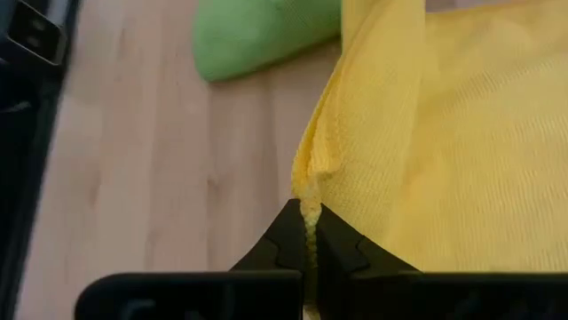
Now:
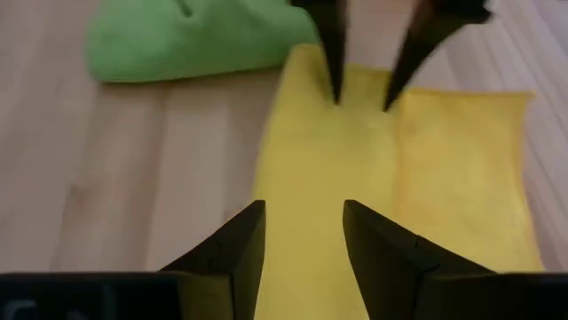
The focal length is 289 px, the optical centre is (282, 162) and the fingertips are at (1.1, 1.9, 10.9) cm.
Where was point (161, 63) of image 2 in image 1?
[256, 50]
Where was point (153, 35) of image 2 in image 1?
[242, 22]
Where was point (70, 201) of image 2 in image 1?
[209, 192]
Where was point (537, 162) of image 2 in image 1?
out of view
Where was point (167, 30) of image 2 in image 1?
[258, 12]
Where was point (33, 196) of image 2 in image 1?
[181, 191]
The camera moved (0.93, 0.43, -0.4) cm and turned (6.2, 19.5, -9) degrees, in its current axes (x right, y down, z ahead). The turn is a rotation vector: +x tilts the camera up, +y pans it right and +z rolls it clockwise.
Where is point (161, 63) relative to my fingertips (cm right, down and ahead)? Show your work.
In image 1: (256, 50)
Lens distortion: small, but the point shifts too little to triangulate reliably
Estimated depth ~ 20.1 cm
Right of the camera = (x - centre x) * depth / focal length = (161 - 282) * 20.1 / 289 = -8.4 cm
Down from the camera = (y - centre y) * depth / focal length = (63 - 162) * 20.1 / 289 = -6.9 cm
From the fingertips = (right, down, depth) - fingertips = (-8.4, -6.9, 20.1) - (1.1, 1.9, 10.9) = (-9.5, -8.8, 9.2) cm
Between the fingers? no
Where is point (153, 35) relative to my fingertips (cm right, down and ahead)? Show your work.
In image 1: (242, 22)
Lens distortion: small
Corrected for the turn = (242, 22) rotated by (-6.2, -19.5, 9) degrees = (160, 35)
Shift in x = 160 - 153 = 7 px, too small to triangulate
Estimated depth ~ 19.6 cm
Right of the camera = (x - centre x) * depth / focal length = (153 - 282) * 19.6 / 289 = -8.7 cm
Down from the camera = (y - centre y) * depth / focal length = (35 - 162) * 19.6 / 289 = -8.6 cm
From the fingertips = (right, down, depth) - fingertips = (-8.7, -8.6, 19.6) - (1.1, 1.9, 10.9) = (-9.8, -10.5, 8.7) cm
Between the fingers? no
